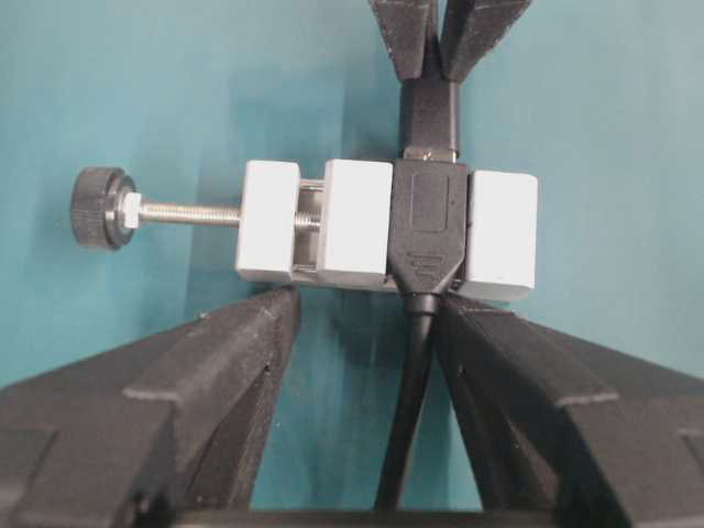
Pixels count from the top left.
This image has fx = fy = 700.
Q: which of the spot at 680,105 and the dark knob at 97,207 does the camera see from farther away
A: It would be the spot at 680,105.
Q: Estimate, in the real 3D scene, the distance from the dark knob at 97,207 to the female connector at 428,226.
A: 6.9 cm
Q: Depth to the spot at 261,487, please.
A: About 15.4 cm.
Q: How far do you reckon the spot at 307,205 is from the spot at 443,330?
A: 4.1 cm or so.
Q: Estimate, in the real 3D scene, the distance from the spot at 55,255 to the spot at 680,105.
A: It's about 15.9 cm.
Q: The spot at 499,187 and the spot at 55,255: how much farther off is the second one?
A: Something like 2.6 cm.
